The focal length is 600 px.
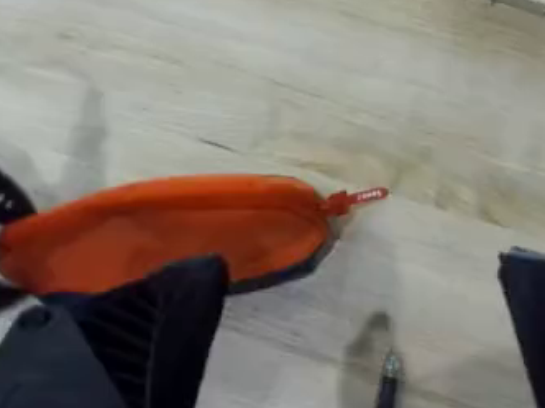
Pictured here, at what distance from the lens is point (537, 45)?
0.461 metres

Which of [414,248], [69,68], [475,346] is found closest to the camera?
[475,346]

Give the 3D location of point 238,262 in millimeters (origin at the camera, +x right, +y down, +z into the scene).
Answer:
(-22, 41, 418)

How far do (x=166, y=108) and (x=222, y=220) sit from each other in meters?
0.165

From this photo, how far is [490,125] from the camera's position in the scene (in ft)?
1.483

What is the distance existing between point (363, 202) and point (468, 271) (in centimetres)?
9.5

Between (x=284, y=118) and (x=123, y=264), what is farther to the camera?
(x=284, y=118)

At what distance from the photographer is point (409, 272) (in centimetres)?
43.6

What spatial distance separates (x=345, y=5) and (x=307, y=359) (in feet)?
0.962

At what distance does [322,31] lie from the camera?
1.663ft

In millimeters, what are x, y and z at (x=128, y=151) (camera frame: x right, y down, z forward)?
(-115, -43, 516)

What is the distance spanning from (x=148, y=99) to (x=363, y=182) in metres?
0.197

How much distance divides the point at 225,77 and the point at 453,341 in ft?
0.926

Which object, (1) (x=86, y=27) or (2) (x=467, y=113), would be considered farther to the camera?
(1) (x=86, y=27)

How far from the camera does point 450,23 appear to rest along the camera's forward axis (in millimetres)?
483

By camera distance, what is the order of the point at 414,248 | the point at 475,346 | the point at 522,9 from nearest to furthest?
the point at 475,346, the point at 414,248, the point at 522,9

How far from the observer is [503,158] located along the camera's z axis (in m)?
0.443

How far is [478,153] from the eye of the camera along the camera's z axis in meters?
0.448

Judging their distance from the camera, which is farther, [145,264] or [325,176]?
[325,176]

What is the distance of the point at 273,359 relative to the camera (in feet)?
1.453

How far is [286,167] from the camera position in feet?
1.578

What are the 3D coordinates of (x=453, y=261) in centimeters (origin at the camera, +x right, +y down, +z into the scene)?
(13.4, 4.3, 43.1)

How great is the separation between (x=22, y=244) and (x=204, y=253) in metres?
0.115
